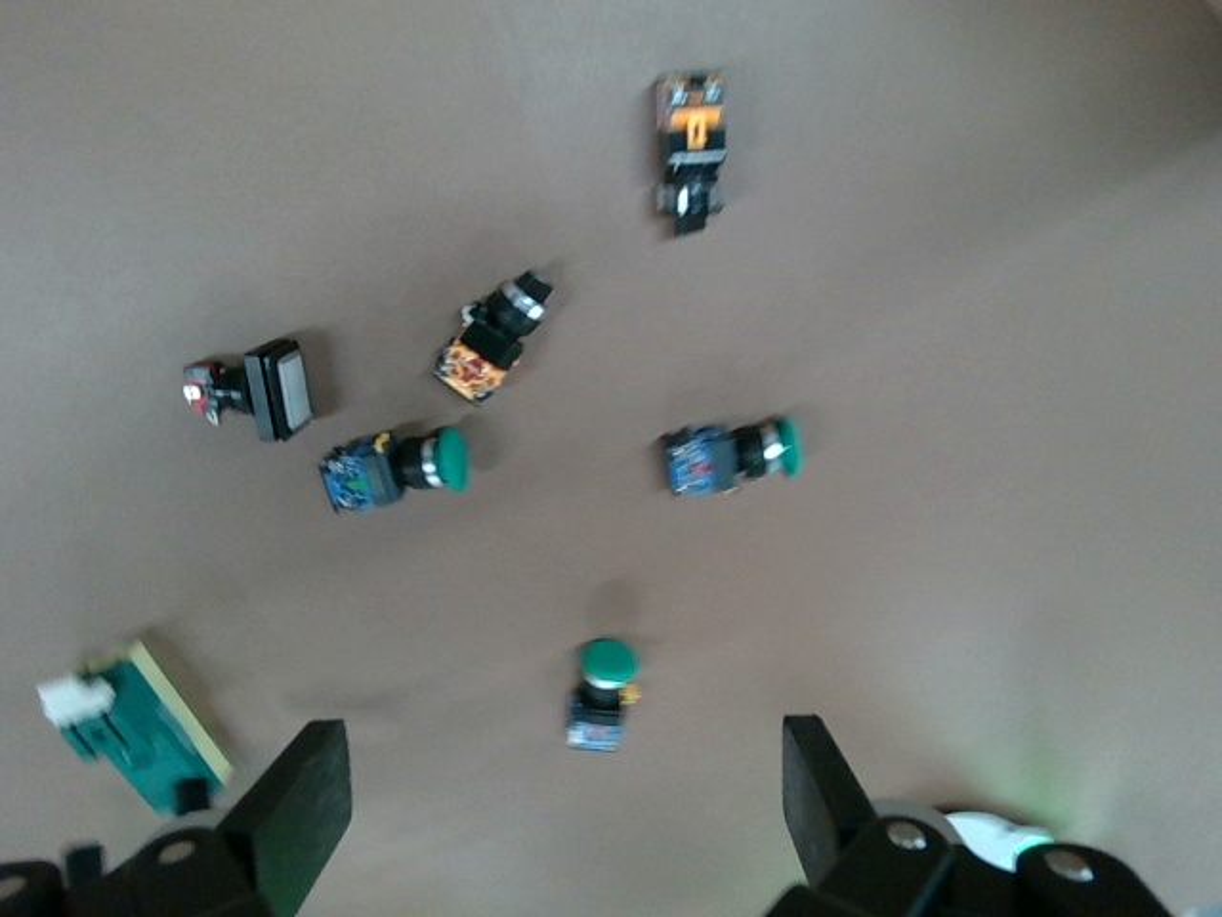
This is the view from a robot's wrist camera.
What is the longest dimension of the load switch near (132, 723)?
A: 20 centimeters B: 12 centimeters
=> B
